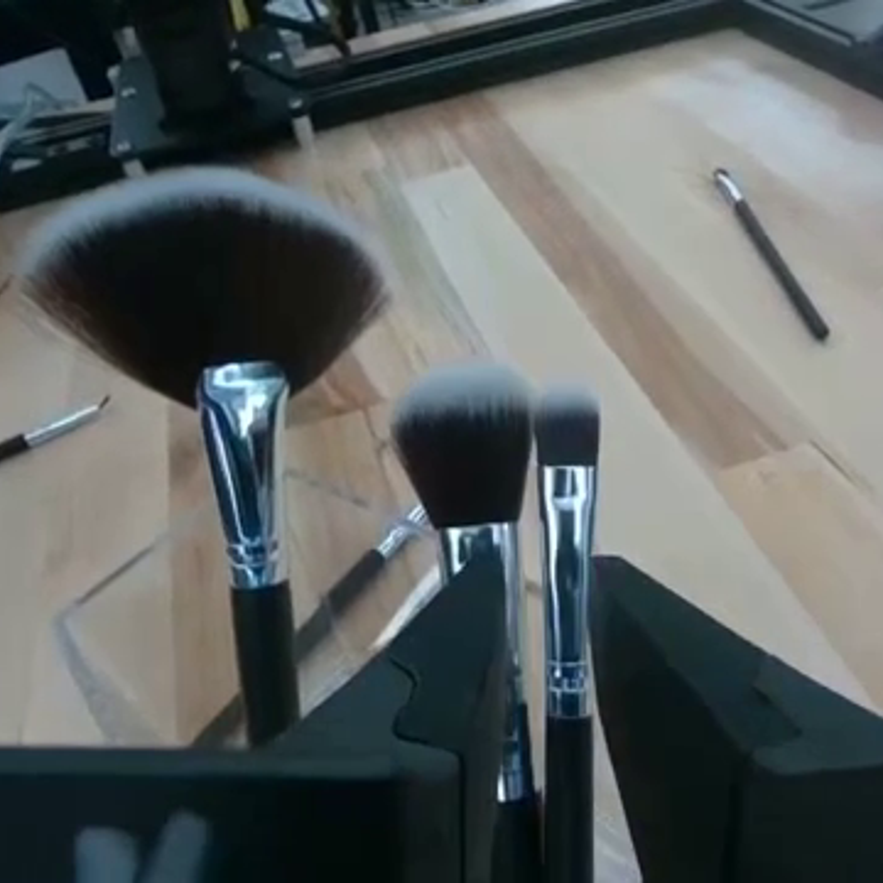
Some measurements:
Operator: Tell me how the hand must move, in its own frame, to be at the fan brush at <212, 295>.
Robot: Left by 60 mm, up by 29 mm and forward by 55 mm
